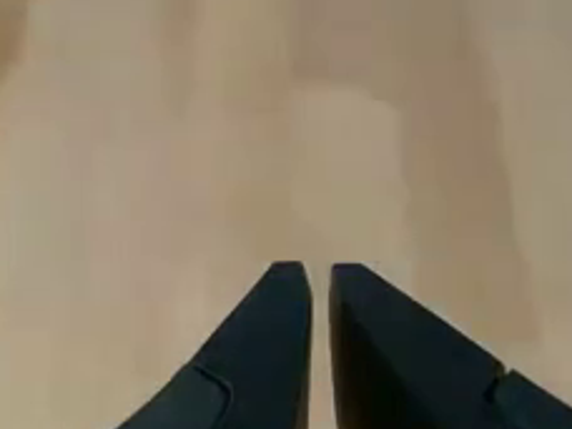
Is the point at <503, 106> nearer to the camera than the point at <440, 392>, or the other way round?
the point at <440, 392>
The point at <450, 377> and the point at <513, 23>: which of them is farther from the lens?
the point at <513, 23>
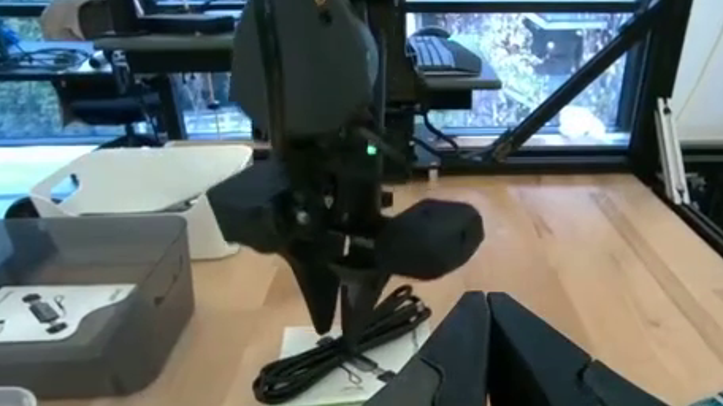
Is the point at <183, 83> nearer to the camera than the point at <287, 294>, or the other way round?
the point at <287, 294>
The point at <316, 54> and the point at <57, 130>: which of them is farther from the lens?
the point at <57, 130>
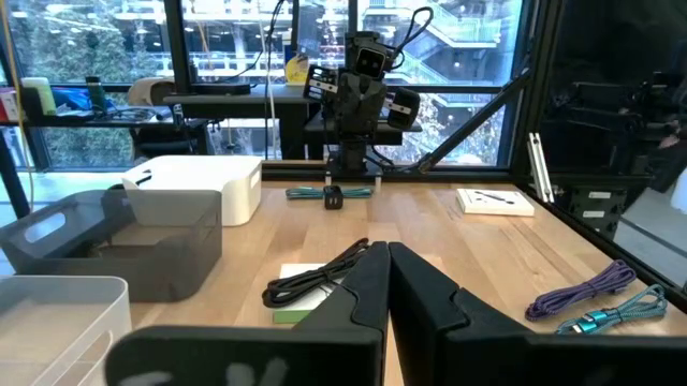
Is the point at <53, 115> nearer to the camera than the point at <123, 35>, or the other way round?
the point at <53, 115>
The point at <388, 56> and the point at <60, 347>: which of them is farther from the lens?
the point at <388, 56>
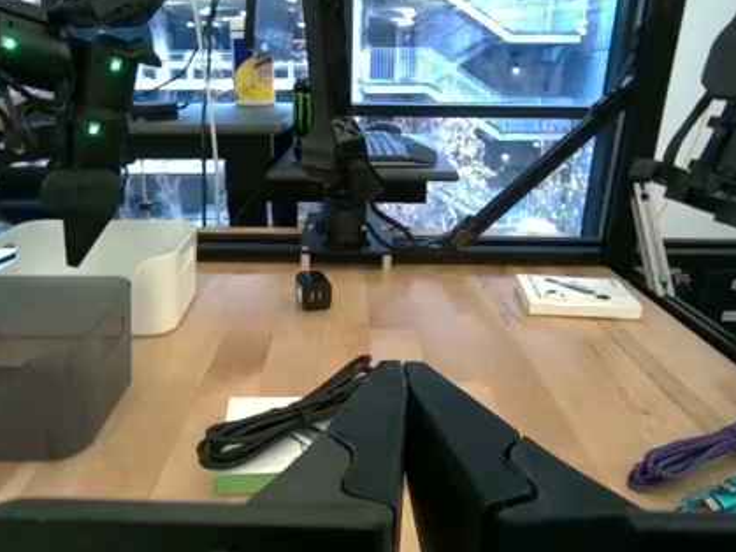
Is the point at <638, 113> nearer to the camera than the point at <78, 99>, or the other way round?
the point at <78, 99>
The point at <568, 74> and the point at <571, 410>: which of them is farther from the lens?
the point at <568, 74>
